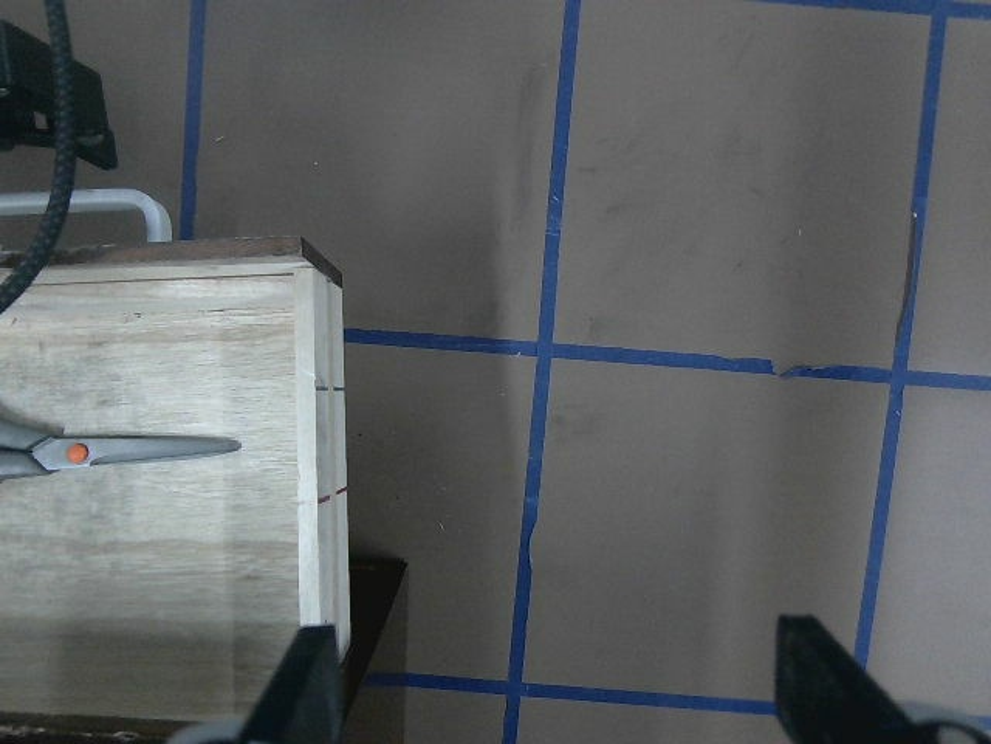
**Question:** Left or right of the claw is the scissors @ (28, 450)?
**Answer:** left

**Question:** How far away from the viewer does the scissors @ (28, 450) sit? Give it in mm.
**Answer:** 369

